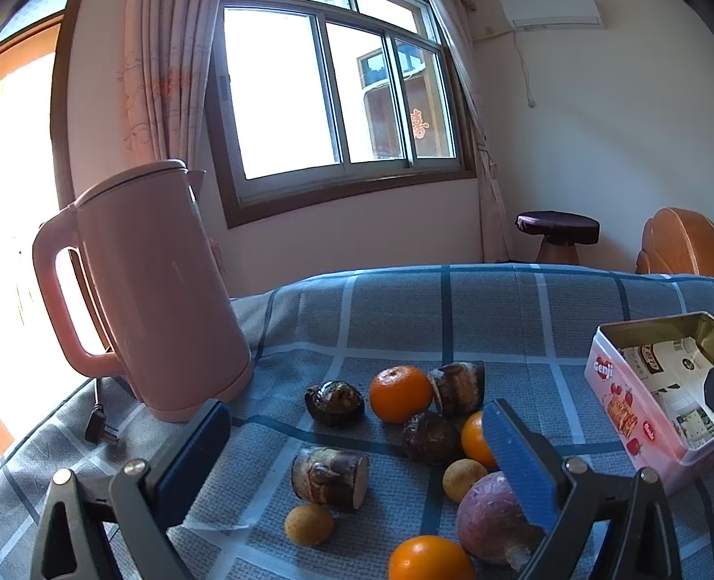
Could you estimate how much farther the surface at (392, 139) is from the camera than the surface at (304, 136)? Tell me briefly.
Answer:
About 38.7 cm further away.
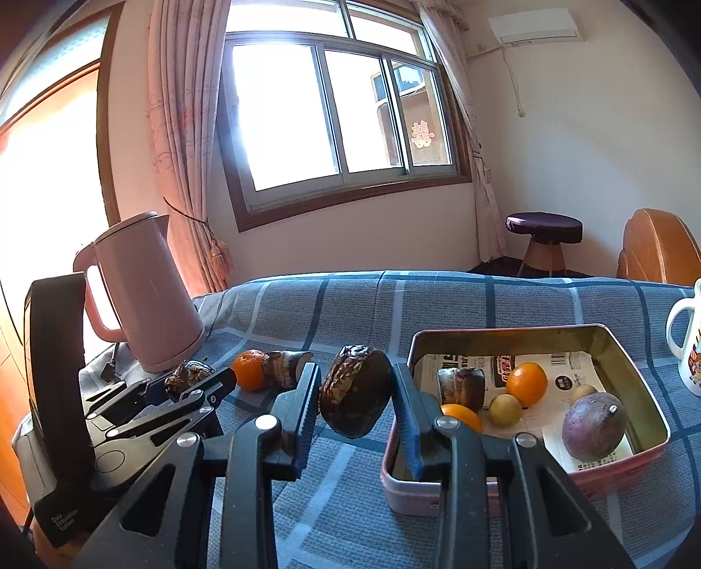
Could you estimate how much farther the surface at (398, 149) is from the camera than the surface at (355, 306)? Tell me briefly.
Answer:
About 124.0 cm further away.
